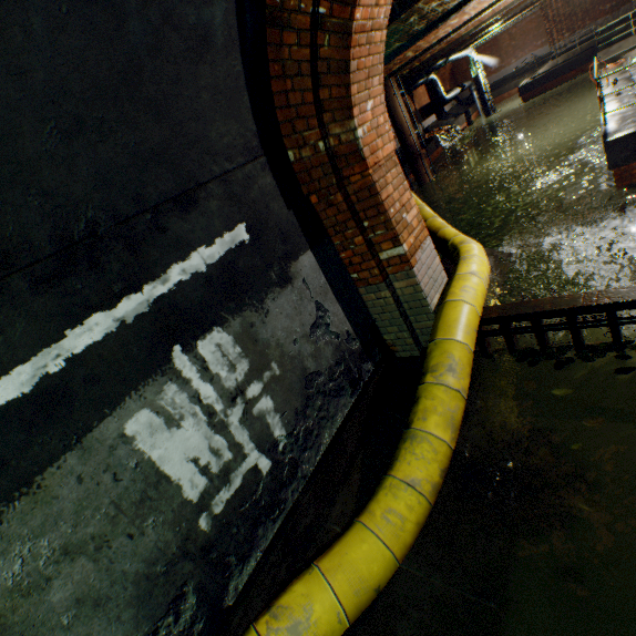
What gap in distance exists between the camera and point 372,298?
3.96 m

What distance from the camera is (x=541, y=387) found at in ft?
11.9

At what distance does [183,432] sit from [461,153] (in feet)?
112

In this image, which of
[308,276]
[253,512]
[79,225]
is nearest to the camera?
[79,225]

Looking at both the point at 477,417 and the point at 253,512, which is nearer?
the point at 253,512

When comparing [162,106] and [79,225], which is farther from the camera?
[162,106]

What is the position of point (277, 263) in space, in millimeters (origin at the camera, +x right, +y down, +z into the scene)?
(-367, -501, 3215)

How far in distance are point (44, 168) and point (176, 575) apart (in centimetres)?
251

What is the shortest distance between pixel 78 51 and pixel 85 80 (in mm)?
124

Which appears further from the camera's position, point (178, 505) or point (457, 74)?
point (457, 74)

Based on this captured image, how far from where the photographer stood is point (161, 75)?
2.21m

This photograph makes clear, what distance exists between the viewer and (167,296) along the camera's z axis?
2427mm

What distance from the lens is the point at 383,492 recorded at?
276 centimetres

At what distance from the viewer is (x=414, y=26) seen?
9.97 m

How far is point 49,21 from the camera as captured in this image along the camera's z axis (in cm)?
165

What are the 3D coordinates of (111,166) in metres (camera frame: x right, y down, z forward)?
(-1.23, -0.90, 2.10)

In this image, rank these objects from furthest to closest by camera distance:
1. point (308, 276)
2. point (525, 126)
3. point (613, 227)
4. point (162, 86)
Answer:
point (525, 126), point (613, 227), point (308, 276), point (162, 86)

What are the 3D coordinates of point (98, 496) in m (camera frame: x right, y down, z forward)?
(-1.25, 1.01, 2.03)

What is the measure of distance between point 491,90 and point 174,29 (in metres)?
45.9

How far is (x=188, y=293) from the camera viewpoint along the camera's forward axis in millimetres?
2546

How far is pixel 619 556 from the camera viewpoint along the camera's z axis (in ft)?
7.47

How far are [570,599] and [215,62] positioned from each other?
427cm

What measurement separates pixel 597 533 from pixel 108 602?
3112 mm
